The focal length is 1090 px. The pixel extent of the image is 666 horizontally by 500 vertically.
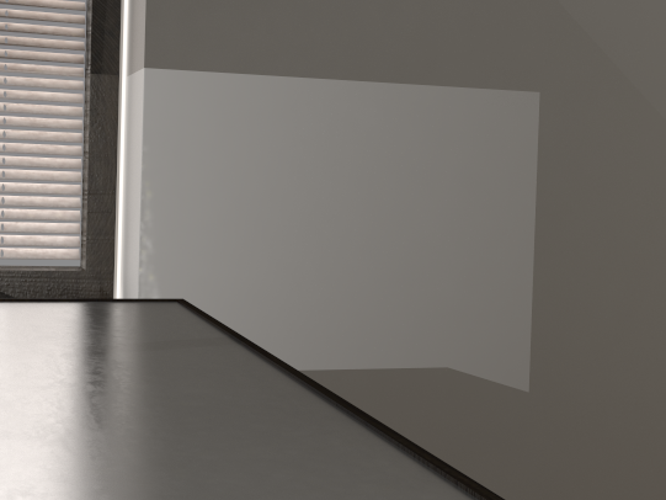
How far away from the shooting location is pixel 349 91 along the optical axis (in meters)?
2.85

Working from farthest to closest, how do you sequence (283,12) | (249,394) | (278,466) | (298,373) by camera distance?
(283,12)
(298,373)
(249,394)
(278,466)

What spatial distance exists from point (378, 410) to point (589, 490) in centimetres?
72

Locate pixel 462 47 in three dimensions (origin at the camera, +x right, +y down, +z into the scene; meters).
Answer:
(0.35, -0.55, 2.94)

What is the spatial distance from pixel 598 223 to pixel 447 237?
0.47 m

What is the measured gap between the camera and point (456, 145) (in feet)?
9.71

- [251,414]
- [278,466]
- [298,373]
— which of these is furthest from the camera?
[298,373]

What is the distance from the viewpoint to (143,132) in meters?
2.69

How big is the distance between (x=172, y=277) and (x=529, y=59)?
1.15 meters

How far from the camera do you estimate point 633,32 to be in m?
3.11

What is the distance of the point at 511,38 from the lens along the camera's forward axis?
2988 mm

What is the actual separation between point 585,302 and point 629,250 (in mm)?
204

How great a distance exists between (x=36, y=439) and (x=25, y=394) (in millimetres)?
214

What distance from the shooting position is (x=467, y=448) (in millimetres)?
3041

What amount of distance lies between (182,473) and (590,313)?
7.69ft

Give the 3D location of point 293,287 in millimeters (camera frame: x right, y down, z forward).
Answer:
(-103, 98, 2842)

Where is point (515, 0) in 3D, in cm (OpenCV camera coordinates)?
(50, -68, 298)

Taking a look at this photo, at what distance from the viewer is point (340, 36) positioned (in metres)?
2.83

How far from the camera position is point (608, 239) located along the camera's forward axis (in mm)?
3134

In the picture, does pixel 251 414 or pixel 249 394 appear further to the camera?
pixel 249 394

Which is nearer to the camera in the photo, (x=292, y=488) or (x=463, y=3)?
(x=292, y=488)

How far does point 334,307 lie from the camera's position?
9.46 feet
